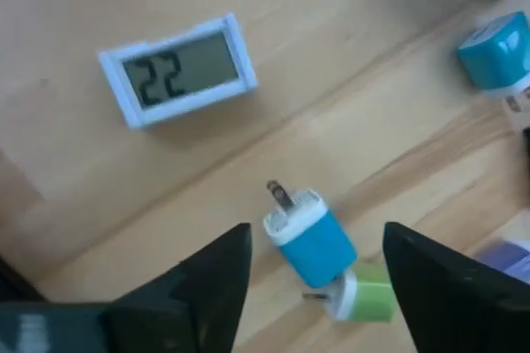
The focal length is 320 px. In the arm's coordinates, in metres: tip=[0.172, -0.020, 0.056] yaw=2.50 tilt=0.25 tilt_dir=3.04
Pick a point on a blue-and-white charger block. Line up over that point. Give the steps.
Blue-and-white charger block: at (308, 238)
Where the gripper would land: (281, 186)
Error right in the picture ≈ 0.008 m
Error up in the picture ≈ -0.021 m
Picture right, in the arm's axes = (cos(yaw), sin(yaw)) = (cos(2.50), sin(2.50)) = (-0.801, 0.598)
Picture up, in the arm's axes = (-sin(yaw), cos(yaw)) = (-0.598, -0.801)
Move = error right · picture right + error up · picture up = 0.008 · (-0.801, 0.598) + (-0.021) · (-0.598, -0.801) = (0.006, 0.022) m
Target = tip + move = (0.172, -0.020) + (0.006, 0.022) = (0.178, 0.002) m
Length of the move = √(0.006² + 0.022²) = 0.023 m
Lined up already (within 0.02 m)? 0.023 ≥ 0.02, so no
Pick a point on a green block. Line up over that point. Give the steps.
Green block: at (363, 296)
Where the gripper would land: (281, 186)
Error right in the picture ≈ 0.043 m
Error up in the picture ≈ -0.060 m
Picture right, in the arm's axes = (cos(yaw), sin(yaw)) = (cos(2.50), sin(2.50)) = (-0.801, 0.598)
Picture up, in the arm's axes = (-sin(yaw), cos(yaw)) = (-0.598, -0.801)
Move = error right · picture right + error up · picture up = 0.043 · (-0.801, 0.598) + (-0.060) · (-0.598, -0.801) = (0.001, 0.074) m
Target = tip + move = (0.172, -0.020) + (0.001, 0.074) = (0.173, 0.054) m
Length of the move = √(0.001² + 0.074²) = 0.074 m
Lined up already (within 0.02 m)? 0.074 ≥ 0.02, so no
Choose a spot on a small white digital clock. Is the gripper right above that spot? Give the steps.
Small white digital clock: at (179, 68)
Where the gripper would land: (281, 186)
Error right in the picture ≈ -0.049 m
Error up in the picture ≈ 0.061 m
Picture right, in the arm's axes = (cos(yaw), sin(yaw)) = (cos(2.50), sin(2.50)) = (-0.801, 0.598)
Picture up, in the arm's axes = (-sin(yaw), cos(yaw)) = (-0.598, -0.801)
Move = error right · picture right + error up · picture up = -0.049 · (-0.801, 0.598) + 0.061 · (-0.598, -0.801) = (0.003, -0.078) m
Target = tip + move = (0.172, -0.020) + (0.003, -0.078) = (0.175, -0.098) m
Length of the move = √(0.003² + (-0.078)²) = 0.078 m
Lined up (within 0.02 m)? 0.078 ≥ 0.02, so no
